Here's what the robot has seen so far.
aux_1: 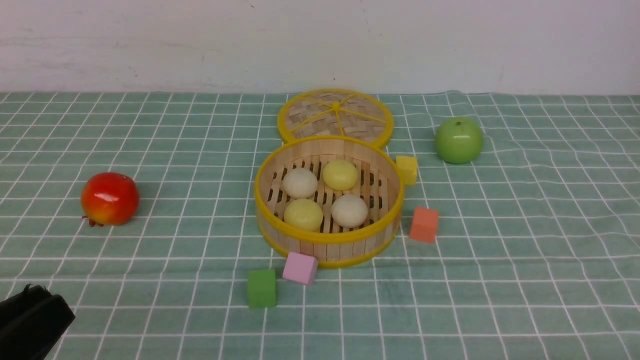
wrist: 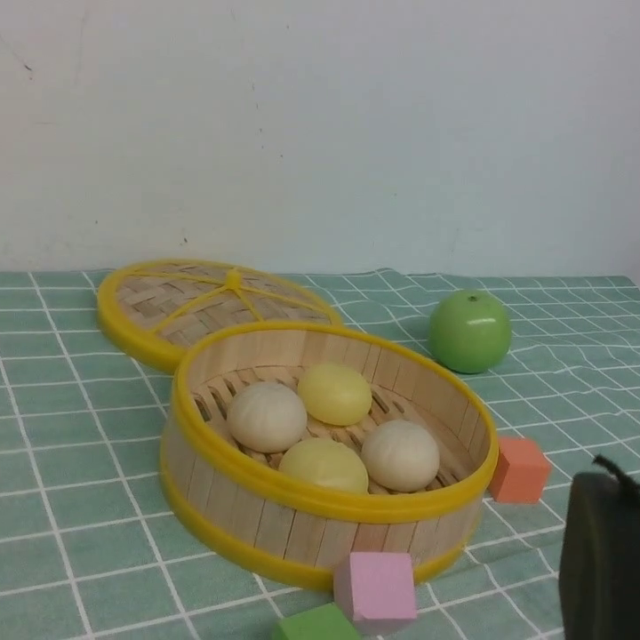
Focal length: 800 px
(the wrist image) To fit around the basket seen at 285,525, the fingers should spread 19.9 centimeters.
